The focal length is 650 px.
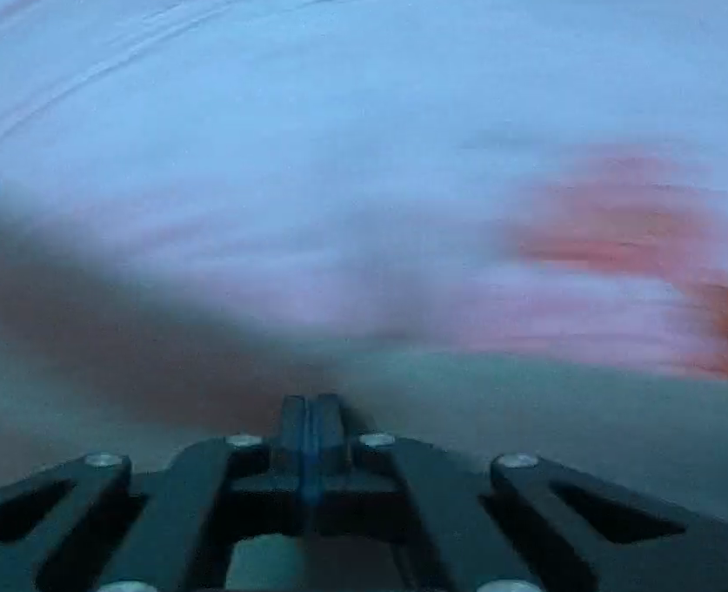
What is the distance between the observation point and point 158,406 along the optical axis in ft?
0.546

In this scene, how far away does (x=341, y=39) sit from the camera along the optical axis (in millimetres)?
277

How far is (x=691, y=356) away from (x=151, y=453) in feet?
0.450

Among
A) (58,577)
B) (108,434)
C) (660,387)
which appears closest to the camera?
(58,577)

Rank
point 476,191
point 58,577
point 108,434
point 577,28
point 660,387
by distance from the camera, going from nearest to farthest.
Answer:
point 58,577
point 660,387
point 108,434
point 476,191
point 577,28

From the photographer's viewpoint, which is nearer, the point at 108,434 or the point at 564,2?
the point at 108,434

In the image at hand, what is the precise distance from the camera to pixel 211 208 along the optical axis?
0.218m

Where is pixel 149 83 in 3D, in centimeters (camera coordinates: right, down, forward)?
(-10.4, -10.3, 29.3)

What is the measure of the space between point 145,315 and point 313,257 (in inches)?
2.09

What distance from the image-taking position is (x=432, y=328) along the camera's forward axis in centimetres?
16.7

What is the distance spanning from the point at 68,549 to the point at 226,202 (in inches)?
6.49

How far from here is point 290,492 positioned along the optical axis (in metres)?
0.095

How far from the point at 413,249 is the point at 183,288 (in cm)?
7.0

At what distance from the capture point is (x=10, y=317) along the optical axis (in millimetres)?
195

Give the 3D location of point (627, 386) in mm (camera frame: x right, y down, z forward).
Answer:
(60, 21, 139)

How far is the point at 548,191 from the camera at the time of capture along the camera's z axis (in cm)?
19.0

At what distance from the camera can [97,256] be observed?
210mm

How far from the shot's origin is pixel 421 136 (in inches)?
8.60

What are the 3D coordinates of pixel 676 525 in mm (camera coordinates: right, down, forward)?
(40, 29, 72)

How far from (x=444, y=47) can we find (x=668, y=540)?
23.0 centimetres

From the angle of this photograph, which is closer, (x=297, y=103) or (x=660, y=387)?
(x=660, y=387)

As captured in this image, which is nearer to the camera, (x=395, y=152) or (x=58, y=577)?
(x=58, y=577)

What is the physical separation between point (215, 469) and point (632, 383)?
9.7 centimetres
